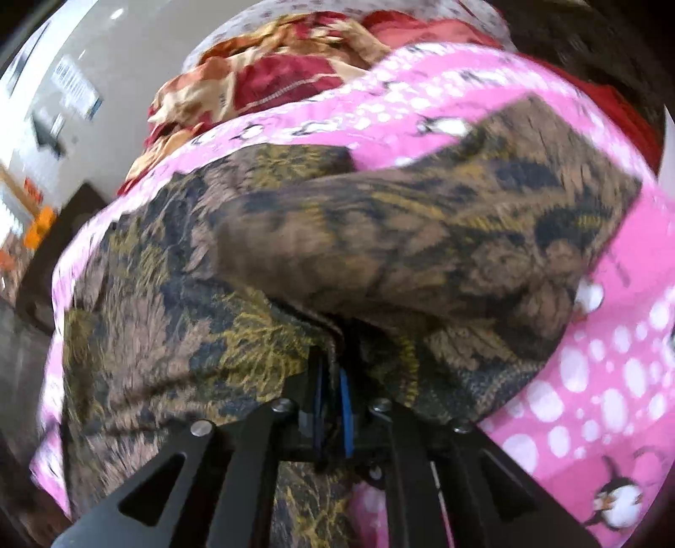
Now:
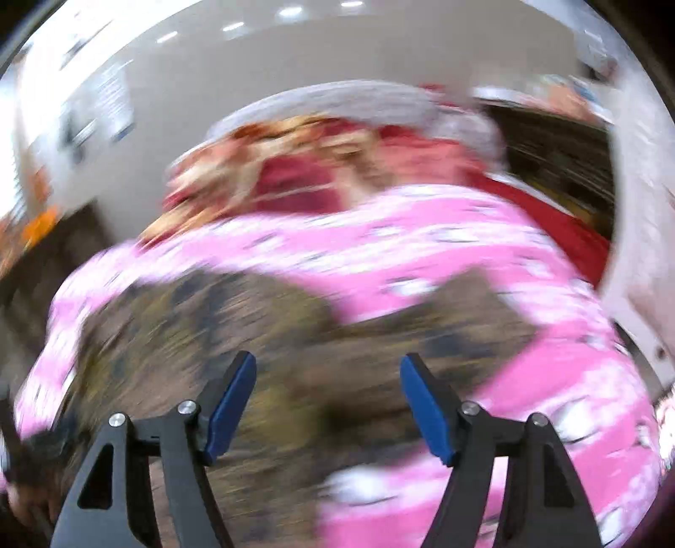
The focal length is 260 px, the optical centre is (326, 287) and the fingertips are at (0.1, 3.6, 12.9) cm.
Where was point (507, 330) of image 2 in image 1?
[600, 178]
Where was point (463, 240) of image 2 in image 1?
[500, 82]
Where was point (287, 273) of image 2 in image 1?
[285, 139]
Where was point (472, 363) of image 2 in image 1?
[574, 221]
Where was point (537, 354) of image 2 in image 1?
[647, 218]
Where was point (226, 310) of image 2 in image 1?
[206, 201]
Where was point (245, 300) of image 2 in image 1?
[230, 180]
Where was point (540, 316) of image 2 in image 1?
[629, 167]
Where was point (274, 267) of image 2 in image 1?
[266, 143]
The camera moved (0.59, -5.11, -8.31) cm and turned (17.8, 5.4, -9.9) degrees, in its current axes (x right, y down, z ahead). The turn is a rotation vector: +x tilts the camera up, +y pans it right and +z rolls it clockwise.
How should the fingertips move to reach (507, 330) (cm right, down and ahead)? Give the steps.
Same point in image 1: (600, 178)
Lens distortion: too large to triangulate
Depth by eye ≈ 18.7 cm
Right of the camera ≈ 16.0 cm
Down from the camera ≈ 3.9 cm
From the fingertips = (right, down, depth) - fingertips = (16.0, 3.9, 18.7) - (0.1, 3.6, 12.9) = (15.9, 0.3, 5.8) cm
Between the fingers? no
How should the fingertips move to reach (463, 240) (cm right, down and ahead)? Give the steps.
Same point in image 1: (500, 82)
Lens distortion: too large to triangulate
Depth by eye ≈ 28.2 cm
Right of the camera ≈ 16.8 cm
Down from the camera ≈ -5.7 cm
From the fingertips = (right, down, depth) - fingertips = (16.8, -5.7, 28.2) - (0.1, 3.6, 12.9) = (16.7, -9.3, 15.3) cm
Between the fingers? no
